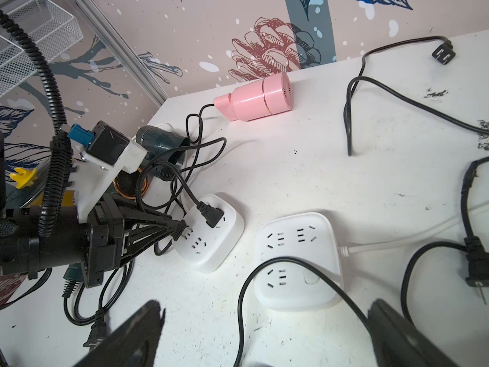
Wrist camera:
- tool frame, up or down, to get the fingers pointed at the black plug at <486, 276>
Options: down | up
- down
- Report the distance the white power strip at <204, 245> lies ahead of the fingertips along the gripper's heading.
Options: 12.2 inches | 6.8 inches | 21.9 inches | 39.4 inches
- 6.8 inches
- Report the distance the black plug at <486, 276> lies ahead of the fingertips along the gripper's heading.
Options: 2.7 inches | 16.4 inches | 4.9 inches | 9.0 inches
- 2.7 inches
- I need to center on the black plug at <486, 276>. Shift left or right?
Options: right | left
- right
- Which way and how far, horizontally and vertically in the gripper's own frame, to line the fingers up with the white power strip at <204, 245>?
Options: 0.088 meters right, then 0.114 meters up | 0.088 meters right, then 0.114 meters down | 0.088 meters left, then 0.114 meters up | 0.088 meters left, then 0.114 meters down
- 0.088 meters left, then 0.114 meters down
